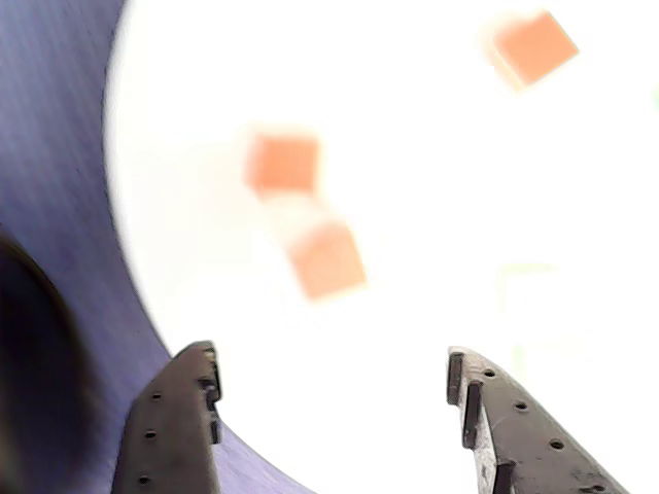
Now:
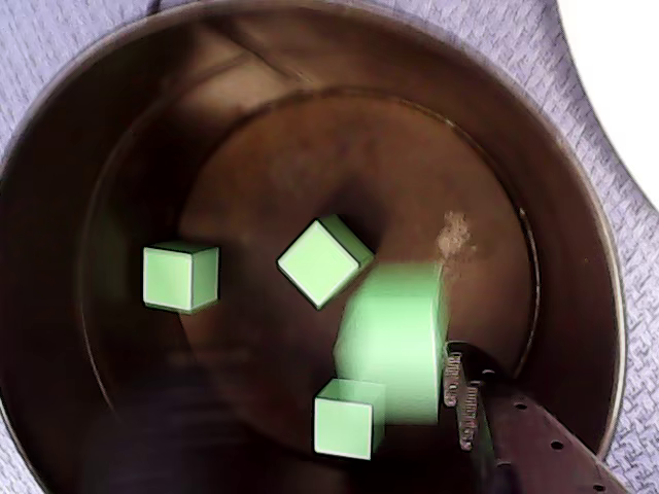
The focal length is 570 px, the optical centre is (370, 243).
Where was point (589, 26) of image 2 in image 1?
[146, 151]
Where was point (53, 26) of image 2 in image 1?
out of view
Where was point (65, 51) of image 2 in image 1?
out of view
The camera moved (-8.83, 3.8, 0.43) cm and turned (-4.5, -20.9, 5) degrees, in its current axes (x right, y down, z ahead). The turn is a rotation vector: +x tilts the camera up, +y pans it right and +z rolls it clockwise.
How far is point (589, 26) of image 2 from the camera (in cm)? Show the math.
Match in image 1: (146, 151)
Lens distortion: too large to triangulate
Estimated depth ≈ 17.2 cm
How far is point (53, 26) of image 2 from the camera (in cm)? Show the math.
Match in image 1: out of view, so can't triangulate
Estimated depth ≈ 25.9 cm
